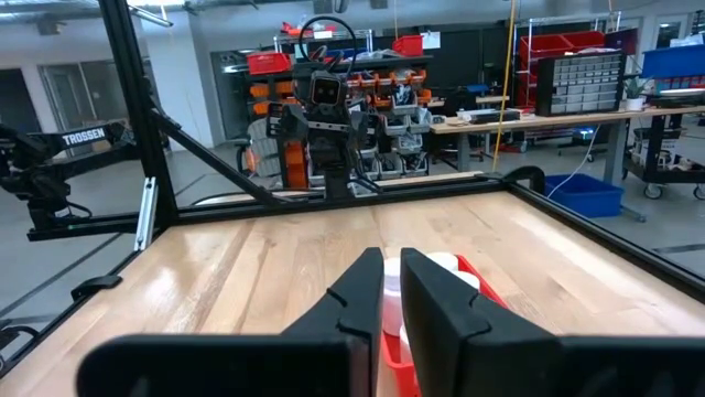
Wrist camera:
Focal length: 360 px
point [518, 90] camera range ... 321.2 centimetres
point [455, 67] ↔ point [588, 163] distance ... 168.1 centimetres
depth to point [442, 224] ... 63.6 centimetres
larger camera distance point [523, 347] or point [432, 371] ... point [432, 371]
nearest to cam (point [588, 163]|point [376, 333]) ... point [376, 333]
